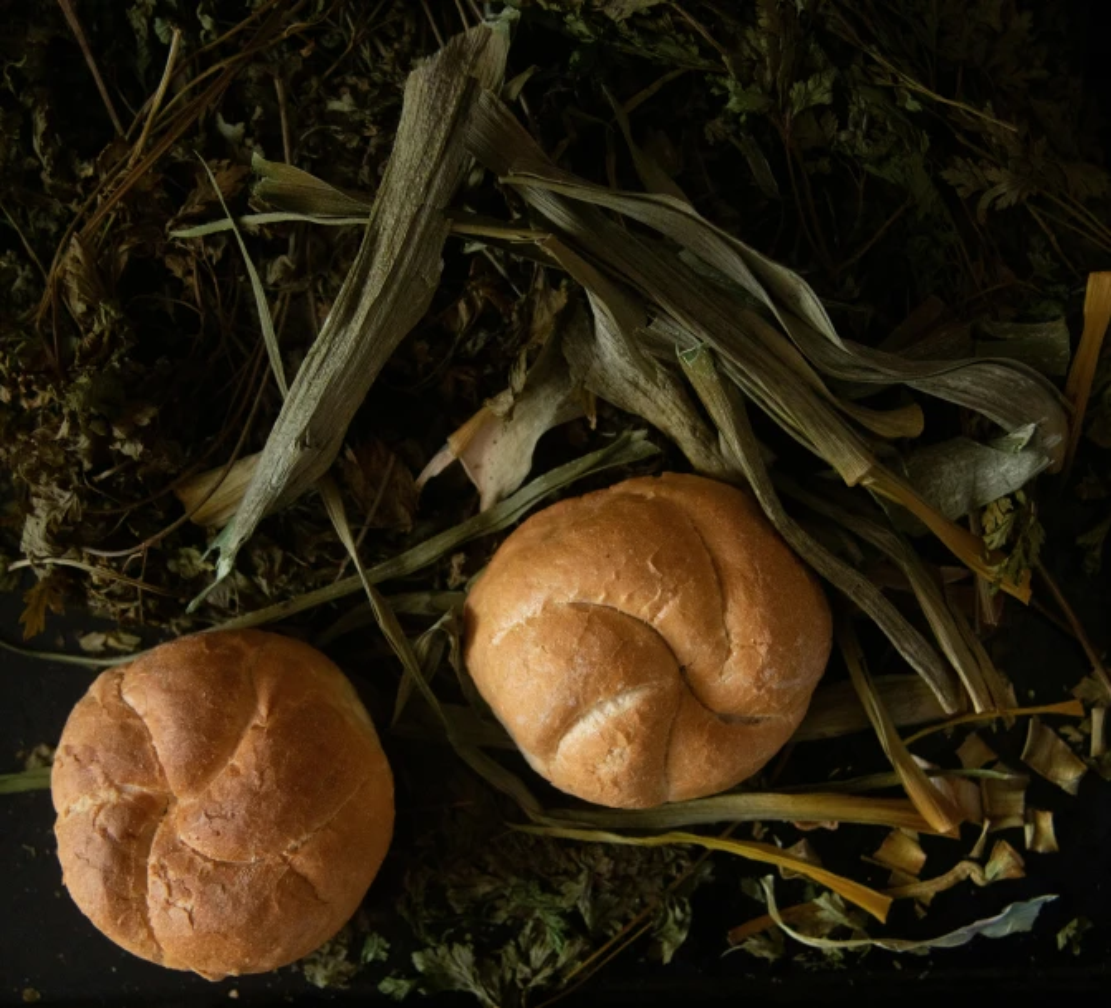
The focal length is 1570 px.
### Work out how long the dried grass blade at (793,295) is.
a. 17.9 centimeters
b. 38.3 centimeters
a.

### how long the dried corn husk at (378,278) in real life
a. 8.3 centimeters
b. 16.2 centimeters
b.

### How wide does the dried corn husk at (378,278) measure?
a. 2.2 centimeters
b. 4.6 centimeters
a.

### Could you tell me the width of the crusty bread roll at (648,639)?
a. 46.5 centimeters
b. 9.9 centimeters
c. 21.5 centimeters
b.

